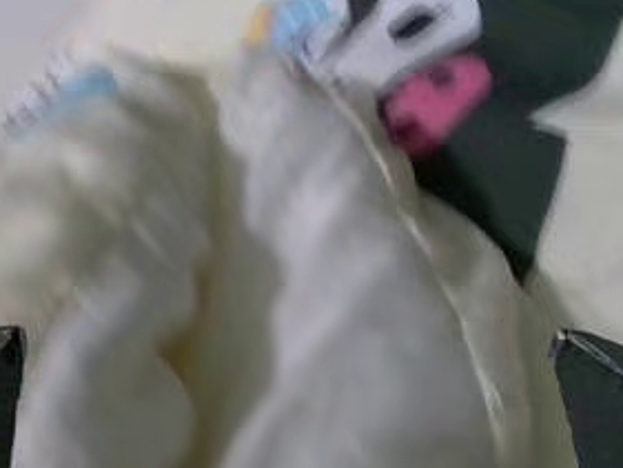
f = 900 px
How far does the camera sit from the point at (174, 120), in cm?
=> Around 29.1 centimeters.
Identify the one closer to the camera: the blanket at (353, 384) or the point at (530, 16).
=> The blanket at (353, 384).
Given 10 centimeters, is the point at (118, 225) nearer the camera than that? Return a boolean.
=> False
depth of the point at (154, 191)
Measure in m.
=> Around 0.257 meters.
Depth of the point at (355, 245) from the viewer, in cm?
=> Around 23.3 centimeters.
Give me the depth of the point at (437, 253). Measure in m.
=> Around 0.229 meters.
